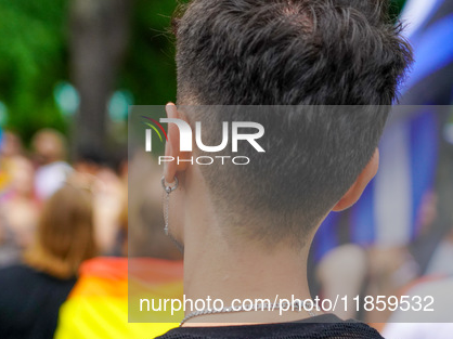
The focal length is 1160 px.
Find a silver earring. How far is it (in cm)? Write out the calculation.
Position in the image: (168, 192)
Edges: (164, 233), (175, 177)
Apparent size = sqrt((175 - 164)^2 + (233 - 177)^2) = 57 px
Physical size ≈ 4.6 cm
Depth = focal length * physical size / apparent size = 1160 * 4.6 / 57 = 93.6 cm
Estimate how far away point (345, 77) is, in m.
0.884
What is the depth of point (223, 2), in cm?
89.5
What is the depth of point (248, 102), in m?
0.888
